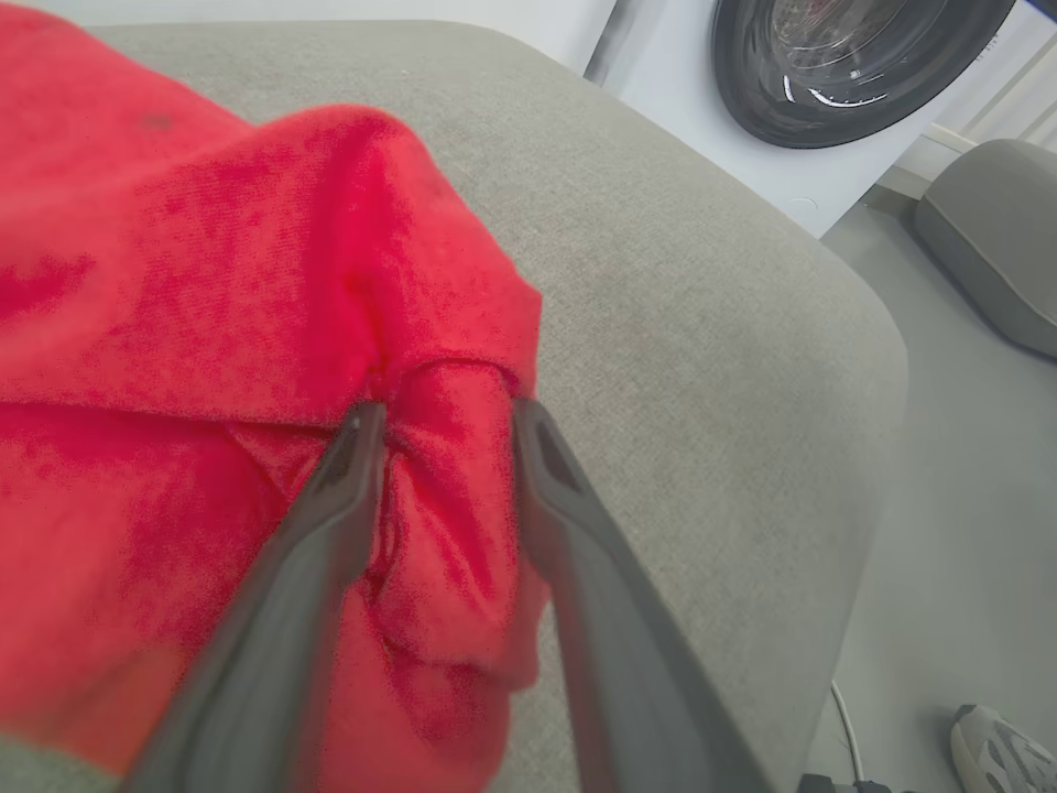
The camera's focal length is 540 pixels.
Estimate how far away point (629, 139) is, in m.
0.413
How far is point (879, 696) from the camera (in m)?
0.576
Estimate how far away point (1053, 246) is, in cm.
124.4
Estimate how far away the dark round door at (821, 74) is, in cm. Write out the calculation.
True size ≈ 33.2 cm
Edge pixels: (712, 74), (960, 74)
Apparent size = 960 - 712 = 248 px
Distance from the camera = focal length * true size / apparent size = 540 * 33.2 / 248 = 72.3 cm
